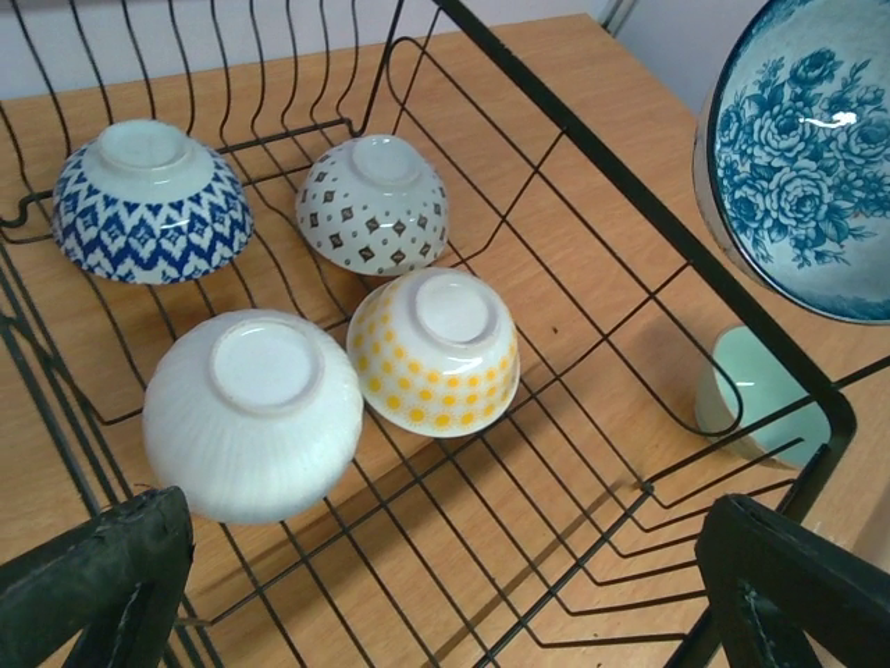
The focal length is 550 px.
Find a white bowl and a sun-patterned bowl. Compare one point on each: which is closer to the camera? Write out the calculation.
White bowl: at (371, 202), depth ≈ 36.2 cm
Sun-patterned bowl: at (431, 344), depth ≈ 31.7 cm
Comparison: 31.7 < 36.2
Closer to the camera: sun-patterned bowl
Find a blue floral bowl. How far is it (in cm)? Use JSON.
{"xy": [793, 142], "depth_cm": 20.2}
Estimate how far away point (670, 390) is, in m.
0.46
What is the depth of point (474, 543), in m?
0.34
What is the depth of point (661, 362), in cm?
46.7
